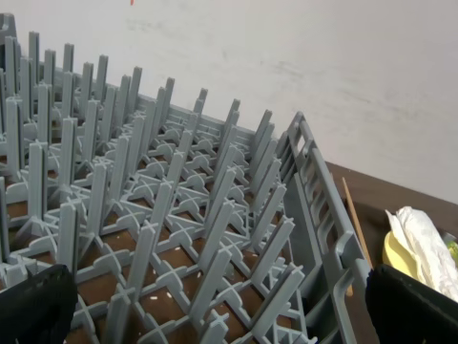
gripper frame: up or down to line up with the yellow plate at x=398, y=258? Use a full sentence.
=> To aim directly at the yellow plate at x=398, y=258, the end effector must shift, in its own frame, down.
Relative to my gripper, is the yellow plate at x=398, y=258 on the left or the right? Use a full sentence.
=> In this image, the yellow plate sits on the gripper's right.
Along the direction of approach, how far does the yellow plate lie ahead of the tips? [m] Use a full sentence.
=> In the gripper's forward direction, the gap from the tips to the yellow plate measures 0.243 meters.
